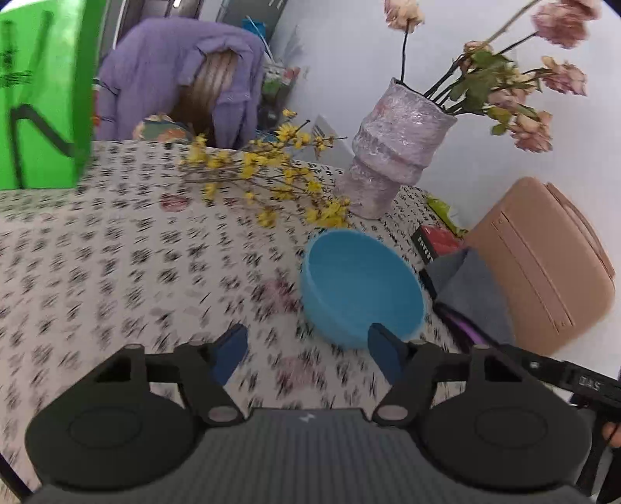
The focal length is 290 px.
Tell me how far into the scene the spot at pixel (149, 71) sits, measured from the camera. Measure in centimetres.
It's about 66.8 centimeters away.
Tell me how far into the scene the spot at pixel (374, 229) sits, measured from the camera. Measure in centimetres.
It's about 50.5 centimeters away.
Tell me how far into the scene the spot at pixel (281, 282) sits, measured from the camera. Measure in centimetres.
It's about 34.4 centimeters away.
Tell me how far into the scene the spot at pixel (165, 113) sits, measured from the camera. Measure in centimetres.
It's about 78.9 centimeters away.
